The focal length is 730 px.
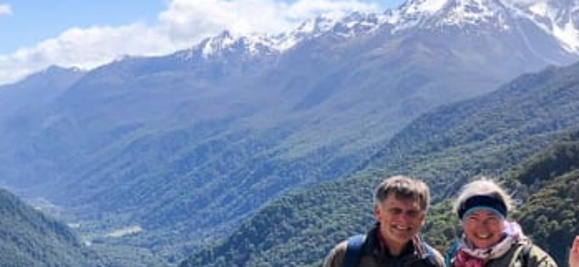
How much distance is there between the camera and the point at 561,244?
236 feet

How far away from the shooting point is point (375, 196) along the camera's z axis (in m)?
4.24

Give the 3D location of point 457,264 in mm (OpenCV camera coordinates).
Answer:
(917, 721, 3989)

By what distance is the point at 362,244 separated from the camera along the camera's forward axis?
4172 millimetres

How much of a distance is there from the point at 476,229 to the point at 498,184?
404 millimetres

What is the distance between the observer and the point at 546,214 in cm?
7619

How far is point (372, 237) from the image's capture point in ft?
13.9

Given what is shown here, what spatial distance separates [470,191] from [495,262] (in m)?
0.41

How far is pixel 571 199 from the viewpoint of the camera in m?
77.8

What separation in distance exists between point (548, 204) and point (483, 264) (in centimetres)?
8011

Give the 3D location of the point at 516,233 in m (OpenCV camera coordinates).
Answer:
(1.20, 0.53, 3.87)

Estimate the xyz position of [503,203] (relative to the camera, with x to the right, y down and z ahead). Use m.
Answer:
(1.15, 0.38, 3.94)

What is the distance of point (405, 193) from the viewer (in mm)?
4033

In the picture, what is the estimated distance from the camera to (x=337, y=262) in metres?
4.21

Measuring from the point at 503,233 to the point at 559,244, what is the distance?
73.5 m

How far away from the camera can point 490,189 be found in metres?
3.98
